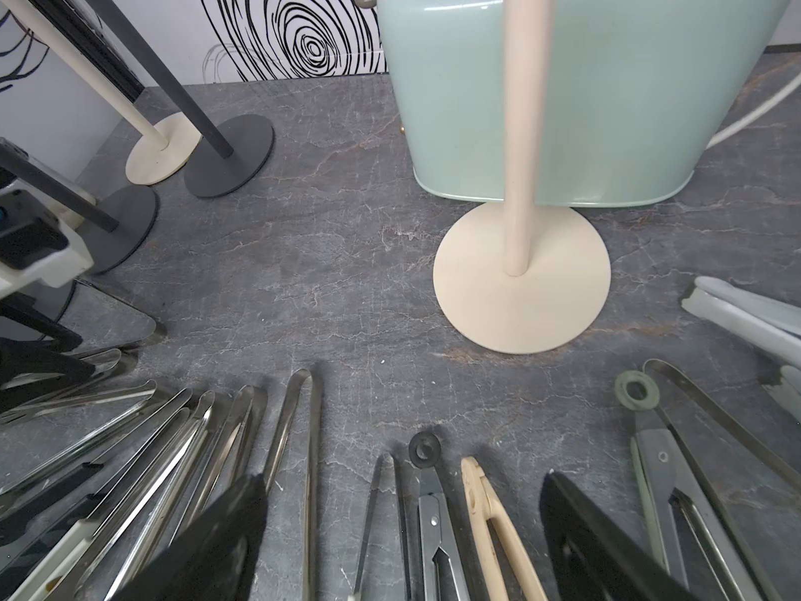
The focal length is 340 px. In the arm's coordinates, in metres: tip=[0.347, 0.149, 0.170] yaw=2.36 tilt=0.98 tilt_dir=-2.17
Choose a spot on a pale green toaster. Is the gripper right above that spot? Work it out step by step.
Pale green toaster: pixel (653, 63)
Spot straight below the gripper: (462, 491)
Offset right in the picture ≈ 0.129 m
Offset up in the picture ≈ 0.189 m
Picture right, in the arm's axes = (cos(yaw), sin(yaw)) = (cos(2.36), sin(2.36)) = (-0.710, 0.704)
Picture up, in the arm's axes = (-sin(yaw), cos(yaw)) = (-0.704, -0.710)
Move = offset right * picture right + offset up * picture up = 0.129 * (-0.710, 0.704) + 0.189 * (-0.704, -0.710) = (-0.225, -0.043) m
Goal = tip + move = (0.347, 0.149) + (-0.225, -0.043) = (0.122, 0.106) m
Length of the move = sqrt((-0.225)^2 + (-0.043)^2) = 0.229 m
Lined up (within 0.02 m)? 0.229 >= 0.02, so no
